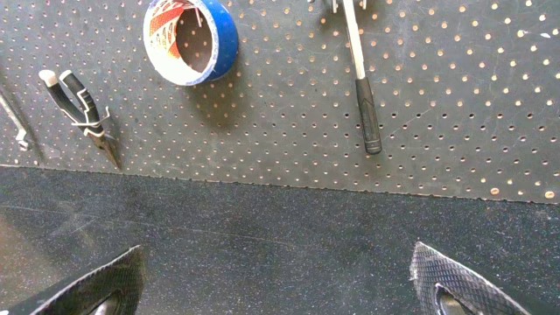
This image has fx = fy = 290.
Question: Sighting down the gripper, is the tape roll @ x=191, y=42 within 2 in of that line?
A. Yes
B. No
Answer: B. No

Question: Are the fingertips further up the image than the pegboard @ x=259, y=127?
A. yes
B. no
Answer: B. no

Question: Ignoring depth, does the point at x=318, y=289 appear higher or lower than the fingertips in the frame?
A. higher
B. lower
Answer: B. lower

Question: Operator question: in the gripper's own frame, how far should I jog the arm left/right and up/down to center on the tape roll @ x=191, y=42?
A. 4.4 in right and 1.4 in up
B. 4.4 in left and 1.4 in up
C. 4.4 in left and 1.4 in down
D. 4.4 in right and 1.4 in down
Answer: B. 4.4 in left and 1.4 in up

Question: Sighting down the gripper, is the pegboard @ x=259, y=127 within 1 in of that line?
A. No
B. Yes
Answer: A. No

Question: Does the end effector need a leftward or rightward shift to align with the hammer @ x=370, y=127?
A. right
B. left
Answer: A. right

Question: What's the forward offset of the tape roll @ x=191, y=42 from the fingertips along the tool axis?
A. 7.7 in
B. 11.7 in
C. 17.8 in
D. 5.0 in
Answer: B. 11.7 in

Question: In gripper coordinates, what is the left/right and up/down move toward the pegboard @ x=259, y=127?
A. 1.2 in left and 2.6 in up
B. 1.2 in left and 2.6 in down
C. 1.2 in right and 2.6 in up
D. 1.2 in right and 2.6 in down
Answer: B. 1.2 in left and 2.6 in down

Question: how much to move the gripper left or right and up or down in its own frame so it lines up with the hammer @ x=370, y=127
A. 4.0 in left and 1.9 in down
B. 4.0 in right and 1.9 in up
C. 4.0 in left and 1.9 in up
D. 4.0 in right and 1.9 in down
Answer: D. 4.0 in right and 1.9 in down

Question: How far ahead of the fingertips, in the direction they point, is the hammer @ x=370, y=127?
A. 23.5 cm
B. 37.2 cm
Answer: A. 23.5 cm

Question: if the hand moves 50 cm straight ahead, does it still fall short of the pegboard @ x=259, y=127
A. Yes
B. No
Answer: B. No

